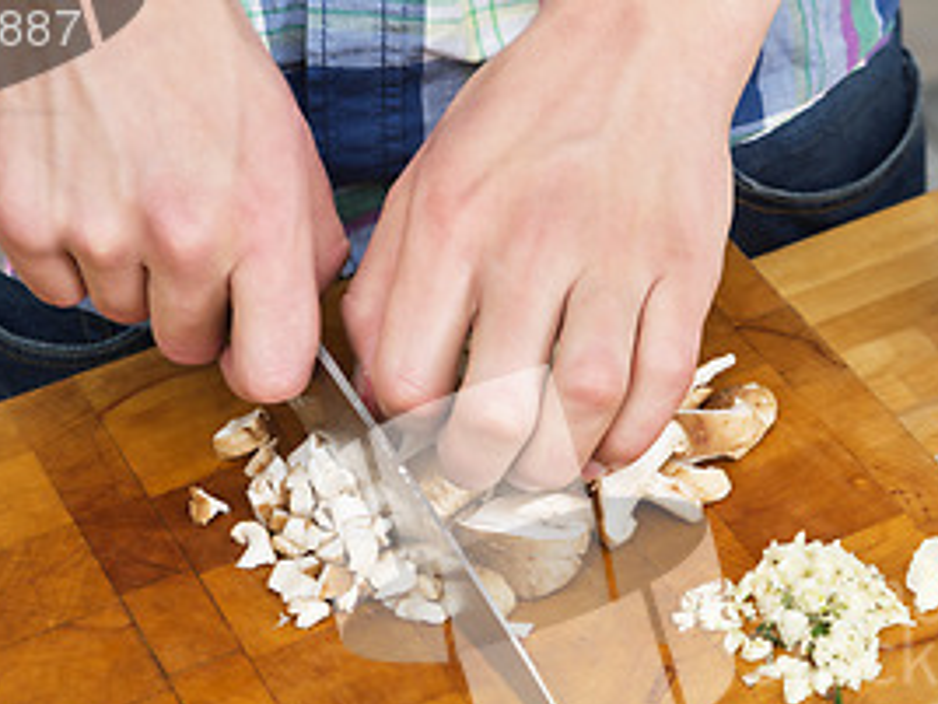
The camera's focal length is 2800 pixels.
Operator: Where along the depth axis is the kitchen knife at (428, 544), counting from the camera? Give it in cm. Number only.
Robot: 89.8
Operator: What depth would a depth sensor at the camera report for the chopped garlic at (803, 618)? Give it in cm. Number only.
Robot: 86.5
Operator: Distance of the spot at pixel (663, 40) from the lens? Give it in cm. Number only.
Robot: 89.9
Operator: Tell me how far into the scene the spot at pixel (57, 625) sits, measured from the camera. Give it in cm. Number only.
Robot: 92.4
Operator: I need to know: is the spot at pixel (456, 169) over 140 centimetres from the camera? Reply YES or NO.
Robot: NO
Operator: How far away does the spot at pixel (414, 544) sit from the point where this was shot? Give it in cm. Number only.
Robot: 90.9
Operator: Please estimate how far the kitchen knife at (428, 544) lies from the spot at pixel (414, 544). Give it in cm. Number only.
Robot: 1.3
